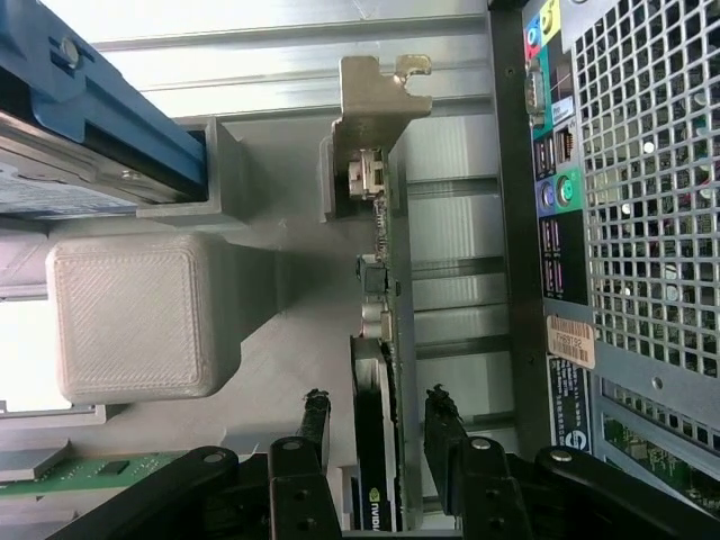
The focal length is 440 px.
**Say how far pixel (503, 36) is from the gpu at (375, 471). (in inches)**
7.5

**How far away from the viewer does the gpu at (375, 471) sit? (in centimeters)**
14.0

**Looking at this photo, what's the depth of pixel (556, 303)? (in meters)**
0.191

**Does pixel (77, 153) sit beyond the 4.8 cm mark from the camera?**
Yes.

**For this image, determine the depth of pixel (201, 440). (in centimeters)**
21.4

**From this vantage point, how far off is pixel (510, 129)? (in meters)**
0.200

